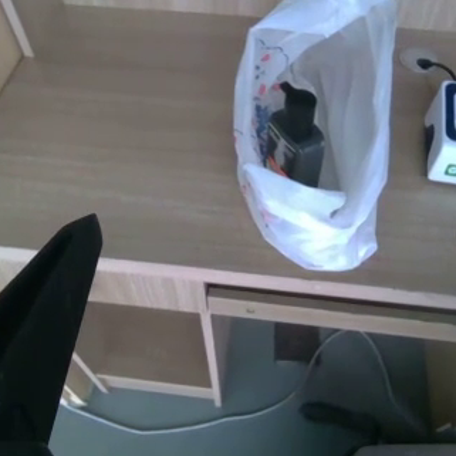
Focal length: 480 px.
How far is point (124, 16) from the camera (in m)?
0.766
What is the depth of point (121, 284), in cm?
59.3
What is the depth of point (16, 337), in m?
0.086
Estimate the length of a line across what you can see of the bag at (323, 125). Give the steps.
Real size ≈ 16.0 cm
Opposite edges: (234, 120), (389, 129)
Size in pixels = √((389 - 234)² + (129 - 120)²) = 155 px
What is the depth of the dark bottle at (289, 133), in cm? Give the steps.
Real size ≈ 5.8 cm
Opposite edges: (268, 130), (323, 138)
Size in pixels = √((323 - 268)² + (138 - 130)²) = 56 px
Distance = focal length · real size / size in pixels = 480 · 5.8 / 56 = 49.7 cm
